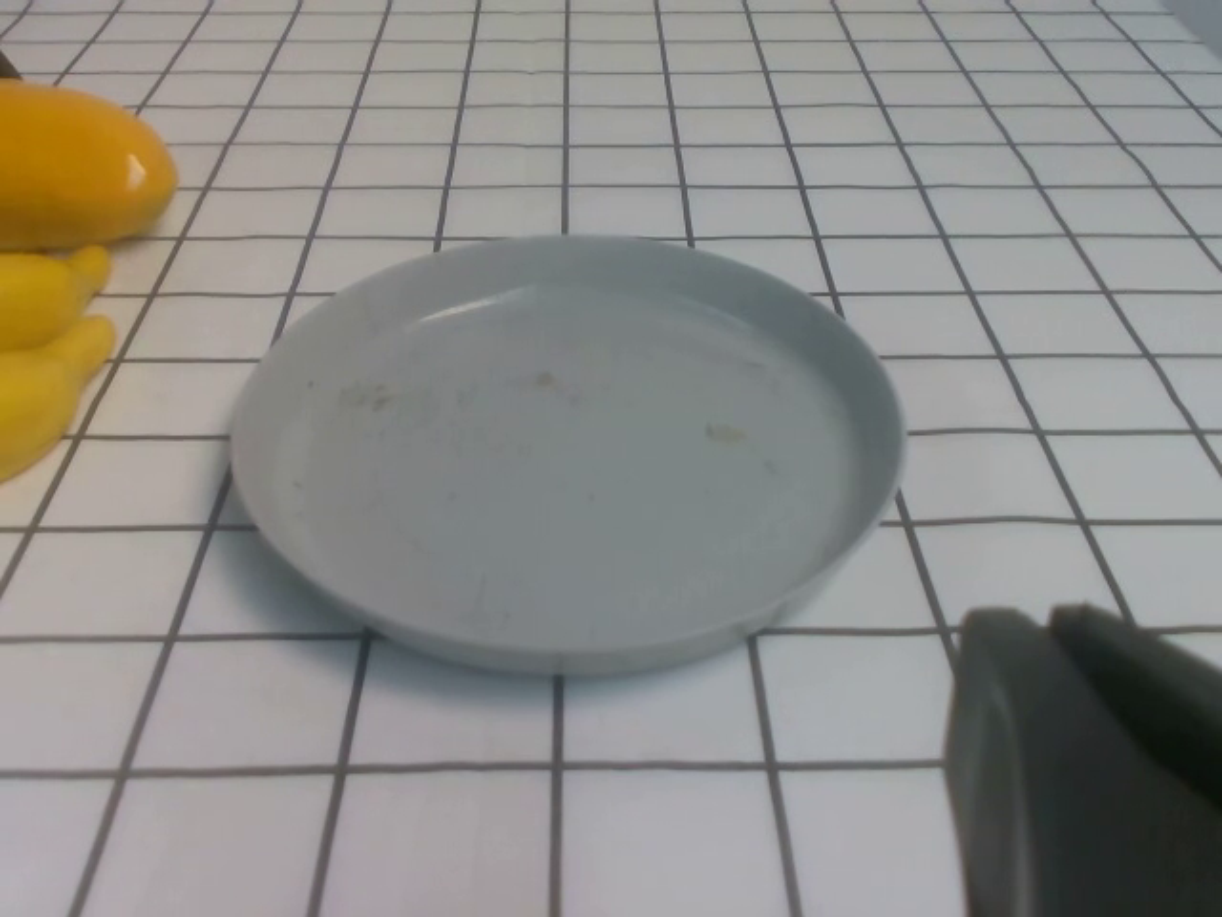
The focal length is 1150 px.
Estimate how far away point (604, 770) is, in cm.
27.0
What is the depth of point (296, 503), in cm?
33.2
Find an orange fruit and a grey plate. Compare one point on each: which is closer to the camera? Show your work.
Orange fruit: at (79, 163), depth ≈ 41.6 cm
Grey plate: at (573, 442), depth ≈ 35.8 cm
Depths: 35.8 < 41.6
Answer: grey plate
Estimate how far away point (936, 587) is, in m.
0.317
